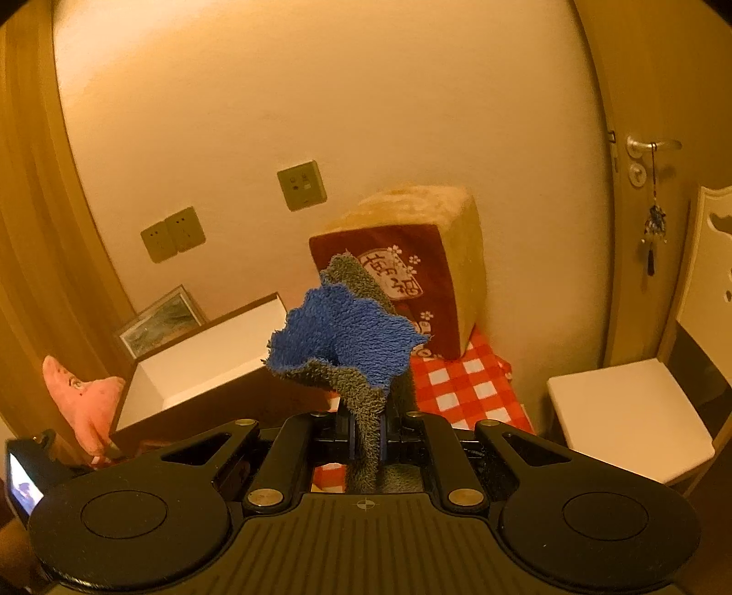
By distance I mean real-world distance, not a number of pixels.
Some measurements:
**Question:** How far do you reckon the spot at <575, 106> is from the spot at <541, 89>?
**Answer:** 9.9cm

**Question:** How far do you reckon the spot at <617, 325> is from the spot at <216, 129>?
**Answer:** 107.6cm

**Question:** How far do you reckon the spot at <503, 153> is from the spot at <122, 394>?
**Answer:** 89.3cm

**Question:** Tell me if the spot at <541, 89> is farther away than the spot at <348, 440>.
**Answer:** yes

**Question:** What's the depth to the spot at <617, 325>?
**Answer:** 72.2cm

